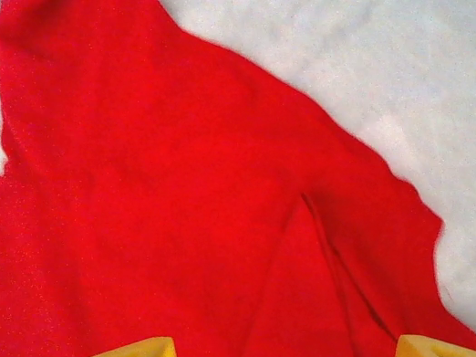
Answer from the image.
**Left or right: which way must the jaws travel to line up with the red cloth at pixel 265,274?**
left

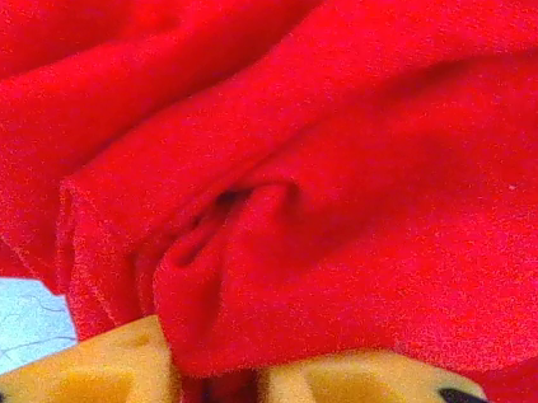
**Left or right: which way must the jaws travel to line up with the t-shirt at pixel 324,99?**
right

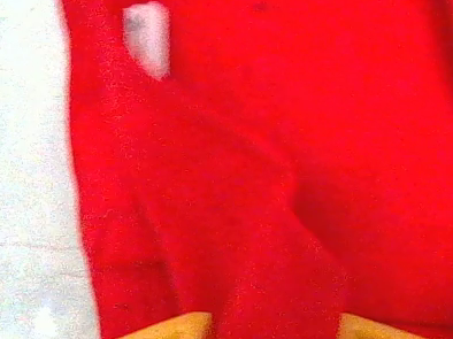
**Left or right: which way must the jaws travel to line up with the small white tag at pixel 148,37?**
left

